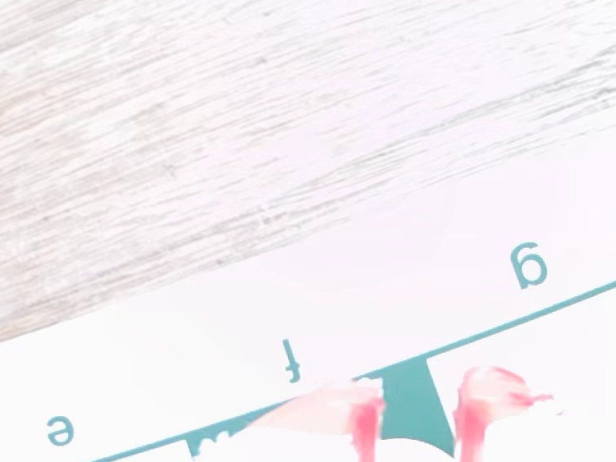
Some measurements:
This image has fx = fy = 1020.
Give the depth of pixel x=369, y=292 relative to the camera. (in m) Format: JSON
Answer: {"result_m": 0.149}
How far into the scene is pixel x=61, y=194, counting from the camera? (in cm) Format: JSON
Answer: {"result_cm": 15.9}
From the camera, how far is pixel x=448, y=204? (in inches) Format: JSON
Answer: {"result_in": 6.0}
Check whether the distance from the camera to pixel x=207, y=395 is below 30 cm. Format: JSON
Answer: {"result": true}
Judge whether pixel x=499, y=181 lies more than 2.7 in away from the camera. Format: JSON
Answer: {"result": true}
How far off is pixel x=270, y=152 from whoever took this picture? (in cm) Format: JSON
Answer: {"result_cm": 15.7}
